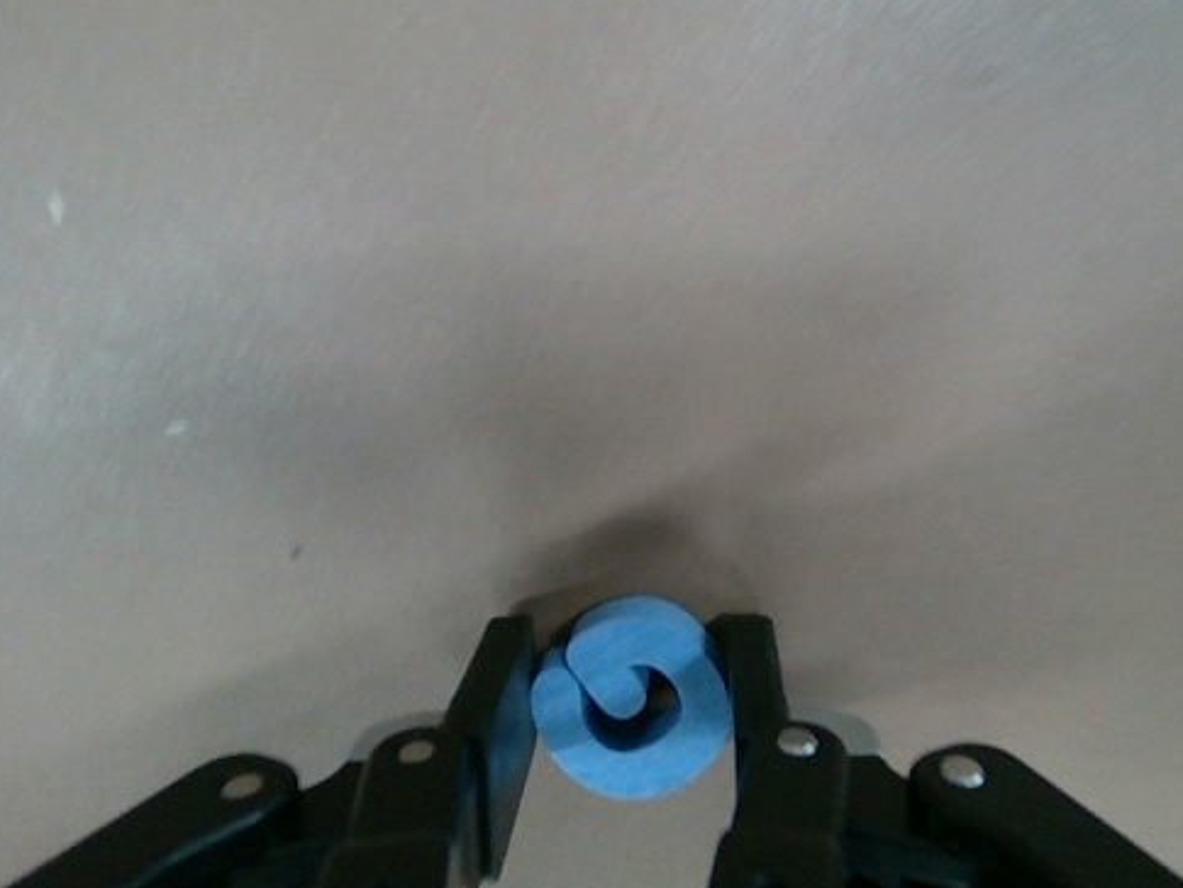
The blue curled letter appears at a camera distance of 147 millimetres.
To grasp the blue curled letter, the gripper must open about 30 millimetres.
